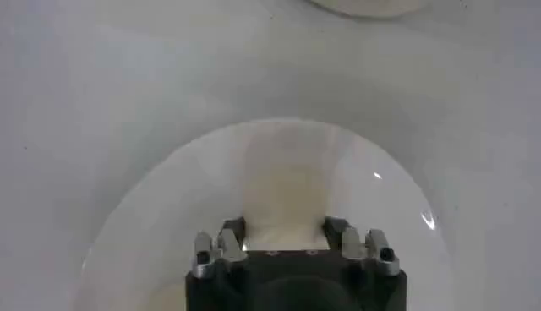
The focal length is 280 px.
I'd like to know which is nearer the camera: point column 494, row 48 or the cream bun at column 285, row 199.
the cream bun at column 285, row 199
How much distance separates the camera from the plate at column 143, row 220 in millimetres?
199 millimeters
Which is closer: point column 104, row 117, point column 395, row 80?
point column 104, row 117
